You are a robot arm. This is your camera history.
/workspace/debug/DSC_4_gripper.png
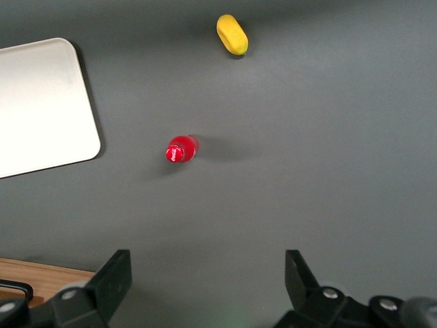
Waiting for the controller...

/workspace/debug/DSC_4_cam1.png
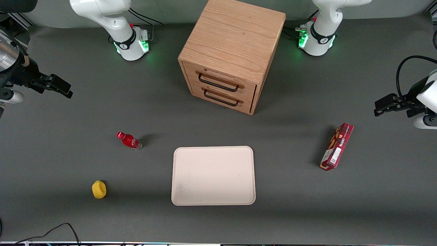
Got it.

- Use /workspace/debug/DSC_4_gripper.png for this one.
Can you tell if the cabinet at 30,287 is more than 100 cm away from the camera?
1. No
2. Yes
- 1
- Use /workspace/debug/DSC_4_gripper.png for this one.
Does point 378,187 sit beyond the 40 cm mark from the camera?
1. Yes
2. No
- 1
